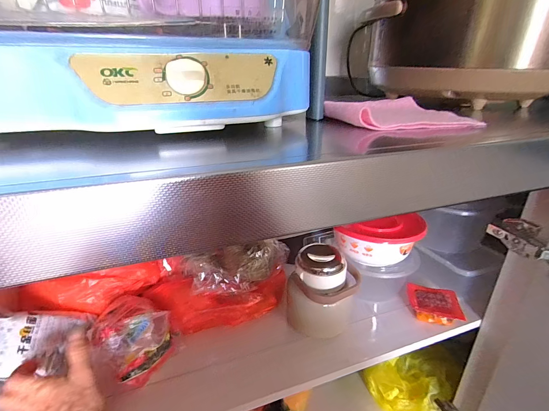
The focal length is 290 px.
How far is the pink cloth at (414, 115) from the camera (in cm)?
35.7
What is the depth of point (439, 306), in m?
0.52
